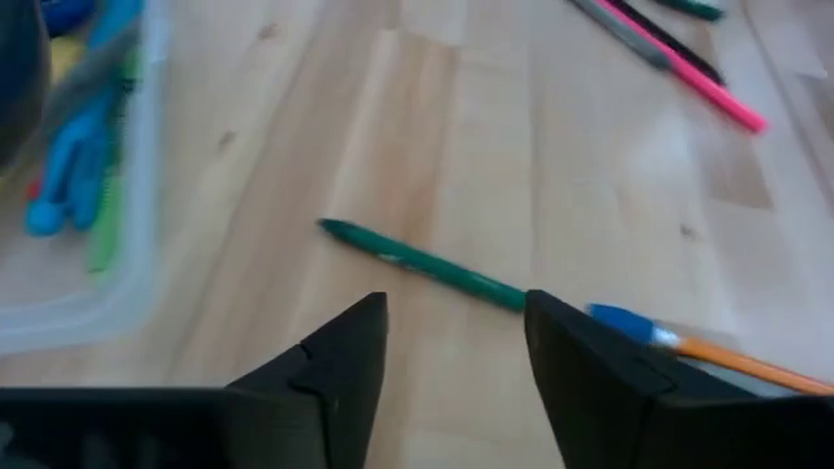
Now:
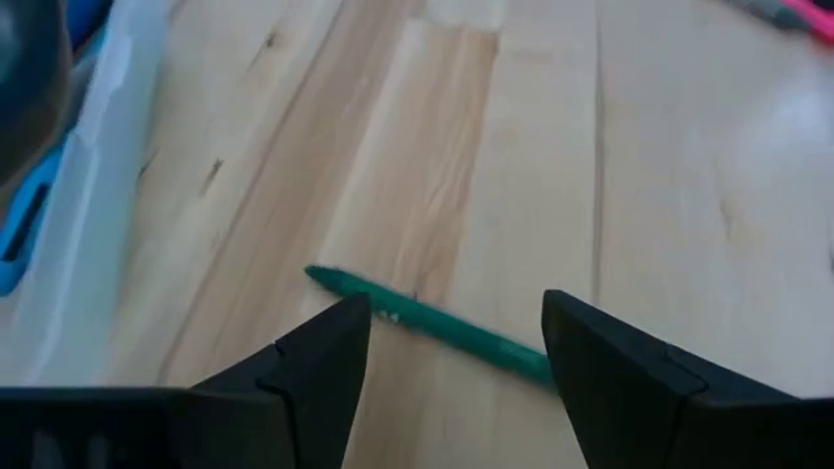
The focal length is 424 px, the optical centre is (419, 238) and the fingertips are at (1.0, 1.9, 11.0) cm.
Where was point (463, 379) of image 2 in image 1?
[444, 302]
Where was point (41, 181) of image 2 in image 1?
[74, 138]
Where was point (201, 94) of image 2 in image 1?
[204, 75]
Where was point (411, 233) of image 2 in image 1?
[399, 195]
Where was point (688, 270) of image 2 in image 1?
[594, 229]
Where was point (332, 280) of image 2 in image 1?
[341, 232]
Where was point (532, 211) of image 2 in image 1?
[488, 184]
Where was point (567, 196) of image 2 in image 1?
[513, 175]
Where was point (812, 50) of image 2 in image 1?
[675, 85]
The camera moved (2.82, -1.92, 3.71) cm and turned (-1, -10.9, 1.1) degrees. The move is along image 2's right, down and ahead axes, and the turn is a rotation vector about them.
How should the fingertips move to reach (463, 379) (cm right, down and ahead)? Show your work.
Match in image 1: (444, 302)
Lens distortion: small
Without the rotation = (444, 302) rotated by (1, 10.9, -1.1) degrees = (528, 295)
Disparity in y = 295 - 379 = -84 px
Pixels from centre = 295 - 238 = 57 px
Depth = (focal length × move down - pixels from centre × move ahead) / disparity = (424 × (-1.92) - 57 × 3.71) / (-84) = (-814.08 - 211.47) / (-84) = -1025.55 / (-84) = 12.2 cm
Right of the camera = (x - centre x) × depth / focal length = (463 - 419) × 12.2 / 424 = 1.3 cm
Down from the camera = (y - centre y) × depth / focal length = (379 - 238) × 12.2 / 424 = 4.1 cm
Offset = (right, down, depth) - fingertips = (1.3, 4.1, 12.2) - (1.0, 1.9, 11.0) = (0.3, 2.2, 1.2) cm
Between the fingers? no
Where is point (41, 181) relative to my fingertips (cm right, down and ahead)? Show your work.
Match in image 1: (74, 138)
Lens distortion: small
Without the rotation = (74, 138) rotated by (1, 10.9, -1.1) degrees = (189, 148)
Disparity in x = 189 - 41 = 148 px
Pixels from centre = 189 - 419 = -230 px
Depth = (focal length × move right - pixels from centre × move ahead) / disparity = (424 × 2.82 - (-230) × 3.71) / 148 = (1195.68 - (-853.3)) / 148 = 2048.98 / 148 = 13.8 cm
Right of the camera ≈ -12.5 cm
Down from the camera ≈ -1.9 cm
Offset = (right, down, depth) - fingertips = (-12.5, -1.9, 13.8) - (1.0, 1.9, 11.0) = (-13.5, -3.8, 2.8) cm
Between the fingers? no
